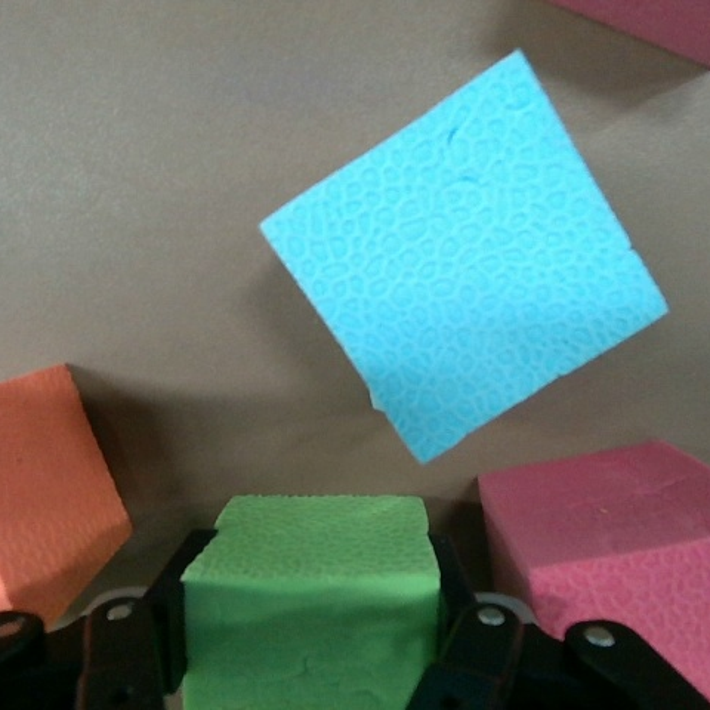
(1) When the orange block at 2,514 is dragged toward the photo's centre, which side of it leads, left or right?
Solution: right
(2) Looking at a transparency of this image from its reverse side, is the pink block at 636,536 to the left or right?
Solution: left
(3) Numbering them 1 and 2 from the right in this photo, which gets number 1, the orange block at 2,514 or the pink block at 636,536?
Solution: the pink block
